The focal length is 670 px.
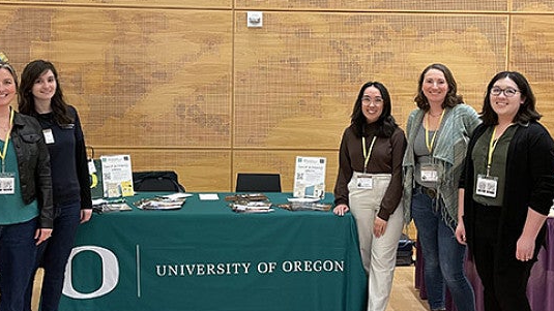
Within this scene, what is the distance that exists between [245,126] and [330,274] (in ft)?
7.44

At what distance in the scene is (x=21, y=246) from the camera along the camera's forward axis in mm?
3054

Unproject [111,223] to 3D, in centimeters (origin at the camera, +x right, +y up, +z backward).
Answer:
(-94, -39, -381)

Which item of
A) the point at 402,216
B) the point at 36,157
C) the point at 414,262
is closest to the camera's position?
the point at 36,157

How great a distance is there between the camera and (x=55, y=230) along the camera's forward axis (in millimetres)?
3524

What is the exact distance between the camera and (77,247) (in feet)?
12.4

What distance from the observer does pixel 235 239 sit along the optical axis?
388cm

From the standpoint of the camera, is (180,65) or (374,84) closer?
(374,84)

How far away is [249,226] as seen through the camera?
388 cm

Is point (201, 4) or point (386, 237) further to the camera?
point (201, 4)

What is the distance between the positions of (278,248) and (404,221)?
737mm

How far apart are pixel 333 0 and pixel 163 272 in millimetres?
3074

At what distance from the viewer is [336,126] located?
5.99 meters

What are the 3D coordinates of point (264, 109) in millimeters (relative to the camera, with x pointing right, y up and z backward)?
(-110, 410, -5923)

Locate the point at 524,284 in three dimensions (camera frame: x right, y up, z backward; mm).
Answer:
(1160, -607, -3183)

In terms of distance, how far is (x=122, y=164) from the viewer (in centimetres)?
418

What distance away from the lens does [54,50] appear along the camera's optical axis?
5713mm

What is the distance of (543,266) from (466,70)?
2436 millimetres

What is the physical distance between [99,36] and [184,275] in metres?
2.71

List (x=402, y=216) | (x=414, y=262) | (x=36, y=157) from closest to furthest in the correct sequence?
(x=36, y=157) < (x=402, y=216) < (x=414, y=262)

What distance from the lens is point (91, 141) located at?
582cm

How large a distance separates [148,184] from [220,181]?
47.1 inches
